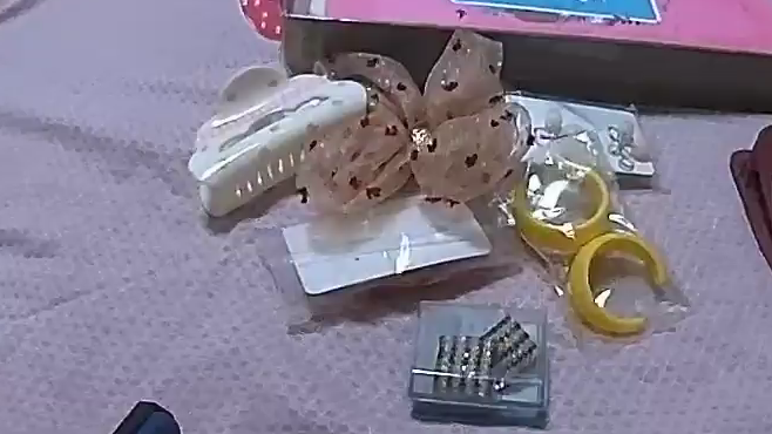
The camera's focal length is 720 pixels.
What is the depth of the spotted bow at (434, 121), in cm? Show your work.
Real size ≈ 7.8 cm
Endpoints: (307, 149), (508, 106)
Size in pixels = √((508 - 307)² + (149 - 106)²) = 206 px
Depth = focal length · real size / size in pixels = 720 · 7.8 / 206 = 27.3 cm
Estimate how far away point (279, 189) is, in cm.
27.8
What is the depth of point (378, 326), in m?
0.24
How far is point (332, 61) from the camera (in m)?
0.31
